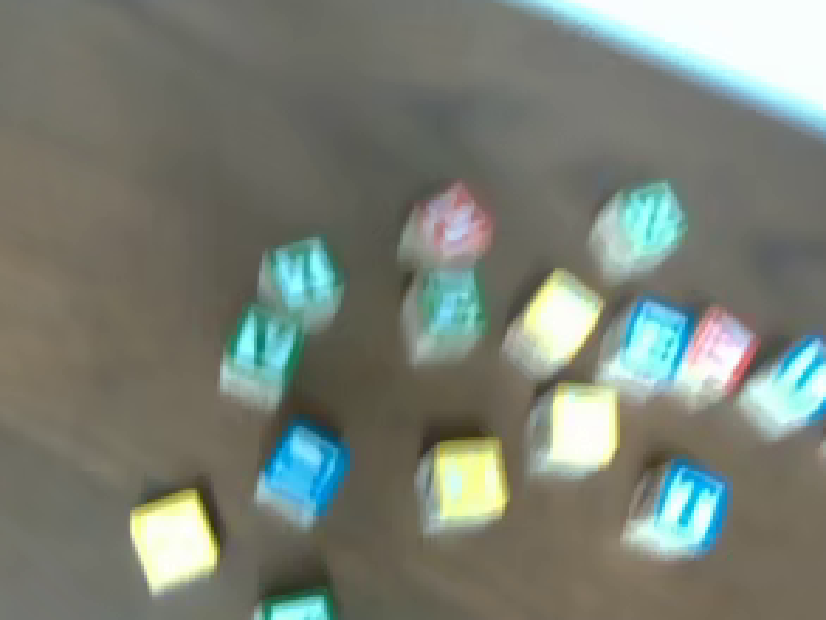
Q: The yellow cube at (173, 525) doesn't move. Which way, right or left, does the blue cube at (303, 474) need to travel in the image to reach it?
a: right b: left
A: b
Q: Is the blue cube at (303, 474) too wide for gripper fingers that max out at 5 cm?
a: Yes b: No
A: b
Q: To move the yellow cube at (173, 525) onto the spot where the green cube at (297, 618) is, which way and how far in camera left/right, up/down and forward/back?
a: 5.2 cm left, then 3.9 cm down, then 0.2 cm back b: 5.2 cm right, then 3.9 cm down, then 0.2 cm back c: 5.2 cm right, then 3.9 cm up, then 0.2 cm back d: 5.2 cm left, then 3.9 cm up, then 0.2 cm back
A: b
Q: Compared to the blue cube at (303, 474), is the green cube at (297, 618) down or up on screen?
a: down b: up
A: a
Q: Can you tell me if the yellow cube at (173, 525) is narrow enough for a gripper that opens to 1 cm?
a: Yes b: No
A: b
